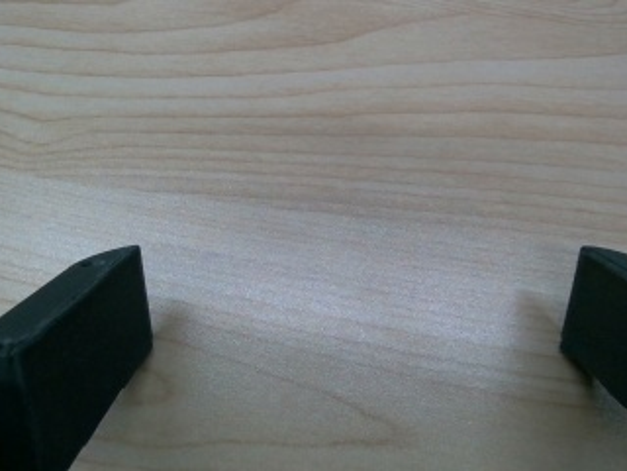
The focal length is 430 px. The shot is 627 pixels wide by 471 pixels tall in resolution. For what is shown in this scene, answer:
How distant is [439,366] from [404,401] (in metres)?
0.011

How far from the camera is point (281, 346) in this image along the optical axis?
97 millimetres

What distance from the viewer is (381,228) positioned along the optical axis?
11.0 centimetres

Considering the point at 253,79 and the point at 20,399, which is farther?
the point at 253,79

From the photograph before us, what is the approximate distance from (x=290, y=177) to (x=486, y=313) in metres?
0.061

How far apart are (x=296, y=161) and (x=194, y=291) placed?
0.045 metres

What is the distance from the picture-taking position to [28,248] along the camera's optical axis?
0.358 feet

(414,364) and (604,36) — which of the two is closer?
(414,364)

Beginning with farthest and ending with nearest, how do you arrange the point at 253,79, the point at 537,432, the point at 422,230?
the point at 253,79, the point at 422,230, the point at 537,432

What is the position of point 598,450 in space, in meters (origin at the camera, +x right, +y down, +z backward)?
(0.059, 0.044, -0.086)

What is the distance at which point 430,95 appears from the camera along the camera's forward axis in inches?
5.10

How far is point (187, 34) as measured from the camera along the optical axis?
14.3cm

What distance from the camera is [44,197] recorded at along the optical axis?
4.55 inches

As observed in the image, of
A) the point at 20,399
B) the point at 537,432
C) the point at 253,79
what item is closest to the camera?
the point at 20,399

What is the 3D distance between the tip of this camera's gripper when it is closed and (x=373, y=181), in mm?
22

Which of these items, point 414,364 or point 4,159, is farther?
point 4,159

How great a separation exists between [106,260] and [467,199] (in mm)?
87

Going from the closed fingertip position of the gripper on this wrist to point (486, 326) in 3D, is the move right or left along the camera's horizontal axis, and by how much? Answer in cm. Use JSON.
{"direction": "right", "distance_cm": 3.0}

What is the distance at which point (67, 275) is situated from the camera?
0.071m

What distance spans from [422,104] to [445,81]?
0.013m

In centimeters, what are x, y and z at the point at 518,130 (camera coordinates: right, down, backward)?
(6.0, -3.1, -12.3)

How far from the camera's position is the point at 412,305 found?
101 millimetres

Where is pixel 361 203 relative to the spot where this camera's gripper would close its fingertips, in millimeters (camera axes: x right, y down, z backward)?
(2, -15, -1)

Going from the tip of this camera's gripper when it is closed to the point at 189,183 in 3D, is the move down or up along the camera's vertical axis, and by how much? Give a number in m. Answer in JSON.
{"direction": "up", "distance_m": 0.021}

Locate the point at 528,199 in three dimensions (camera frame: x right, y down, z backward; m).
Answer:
(0.058, -0.010, -0.113)

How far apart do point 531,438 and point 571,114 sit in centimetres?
9.3

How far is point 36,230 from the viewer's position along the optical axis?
4.38 inches
